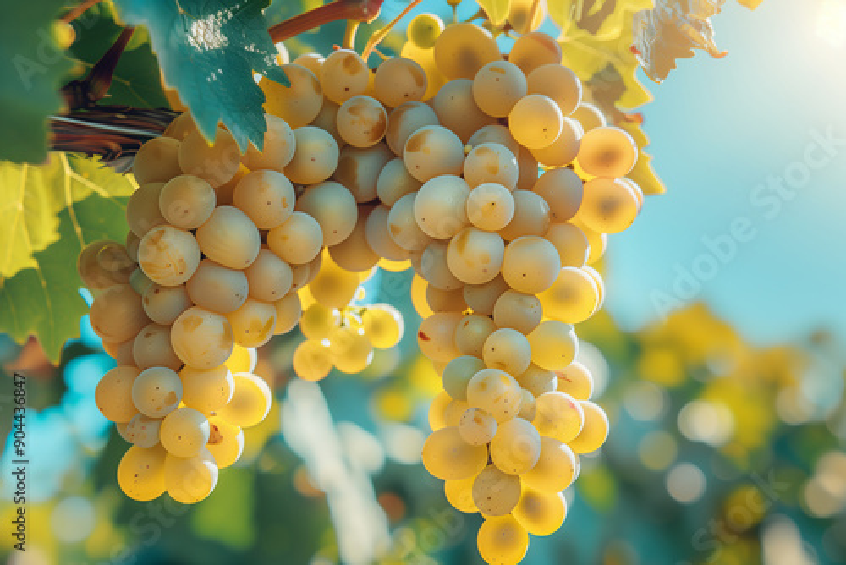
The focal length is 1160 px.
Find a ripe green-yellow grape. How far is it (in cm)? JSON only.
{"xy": [452, 455], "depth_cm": 34.9}
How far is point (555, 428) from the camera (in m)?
0.354
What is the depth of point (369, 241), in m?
0.392
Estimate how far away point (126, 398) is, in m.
0.356
